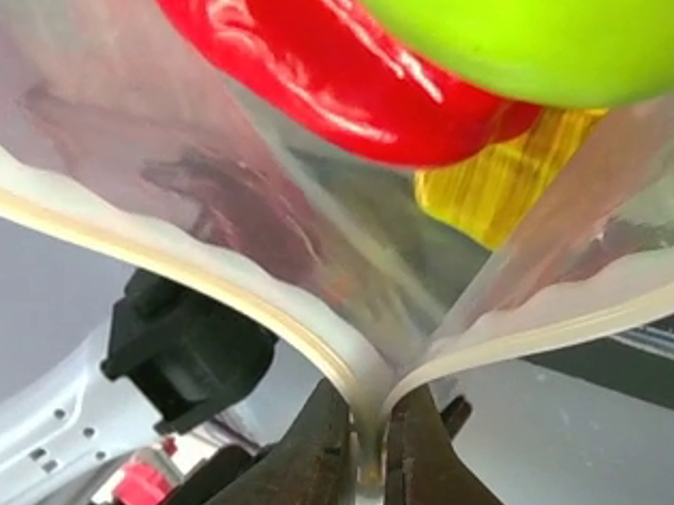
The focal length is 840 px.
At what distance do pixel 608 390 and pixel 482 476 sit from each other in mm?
216

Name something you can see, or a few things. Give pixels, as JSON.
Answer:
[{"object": "zipper", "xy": [26, 208]}]

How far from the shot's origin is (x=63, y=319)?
2.561 ft

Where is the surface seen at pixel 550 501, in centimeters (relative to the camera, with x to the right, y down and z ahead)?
(15.7, 18.3, 59.8)

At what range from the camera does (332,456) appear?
0.101m

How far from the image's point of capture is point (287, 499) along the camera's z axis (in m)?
0.087

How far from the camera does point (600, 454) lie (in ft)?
1.673

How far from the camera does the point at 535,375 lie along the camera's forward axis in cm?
49.6

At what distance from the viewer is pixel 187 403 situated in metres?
0.466

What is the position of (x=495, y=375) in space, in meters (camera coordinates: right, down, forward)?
(0.101, 0.079, 0.528)

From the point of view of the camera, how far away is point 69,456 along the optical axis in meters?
0.470

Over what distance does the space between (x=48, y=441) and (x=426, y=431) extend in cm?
40.4

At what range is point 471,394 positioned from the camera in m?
0.568
